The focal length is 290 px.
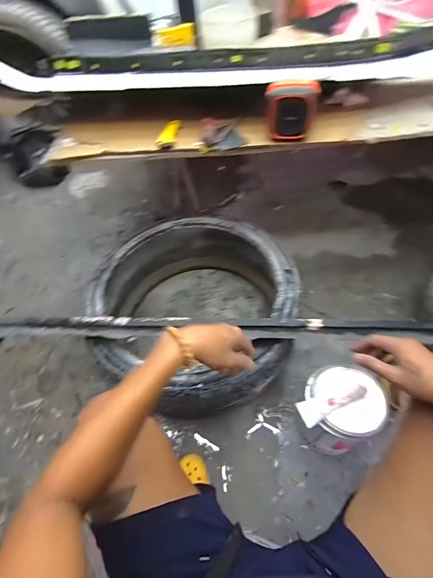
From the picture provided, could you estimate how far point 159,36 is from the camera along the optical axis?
3.591 feet

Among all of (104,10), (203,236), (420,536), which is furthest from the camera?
(104,10)

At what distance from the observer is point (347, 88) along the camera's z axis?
0.750 m

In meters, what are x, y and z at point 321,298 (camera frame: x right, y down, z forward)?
(0.391, 0.036, 1.080)

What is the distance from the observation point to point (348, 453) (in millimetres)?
761

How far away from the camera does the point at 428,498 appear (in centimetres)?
37.9

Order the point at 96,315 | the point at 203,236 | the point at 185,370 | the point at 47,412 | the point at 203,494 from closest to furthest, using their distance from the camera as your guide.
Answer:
the point at 203,494
the point at 185,370
the point at 96,315
the point at 47,412
the point at 203,236

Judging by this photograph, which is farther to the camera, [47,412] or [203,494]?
[47,412]

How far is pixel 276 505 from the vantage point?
0.714 metres

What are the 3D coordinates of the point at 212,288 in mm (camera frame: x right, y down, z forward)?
(-17, -1, 1109)

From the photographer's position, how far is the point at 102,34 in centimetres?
110.6

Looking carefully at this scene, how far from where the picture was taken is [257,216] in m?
1.227

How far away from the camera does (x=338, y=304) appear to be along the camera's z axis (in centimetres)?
105.2

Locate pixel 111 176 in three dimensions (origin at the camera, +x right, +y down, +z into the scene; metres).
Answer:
(-0.555, -0.595, 1.542)

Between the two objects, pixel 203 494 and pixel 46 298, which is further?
pixel 46 298

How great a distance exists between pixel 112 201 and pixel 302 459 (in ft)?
4.768

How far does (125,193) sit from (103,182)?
128 mm

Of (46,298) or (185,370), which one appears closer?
(185,370)

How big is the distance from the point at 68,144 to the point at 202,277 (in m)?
0.605

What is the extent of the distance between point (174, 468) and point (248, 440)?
0.351 metres

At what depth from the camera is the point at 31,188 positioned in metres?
1.587

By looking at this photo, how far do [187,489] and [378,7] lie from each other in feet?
4.556

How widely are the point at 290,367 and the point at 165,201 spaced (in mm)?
758
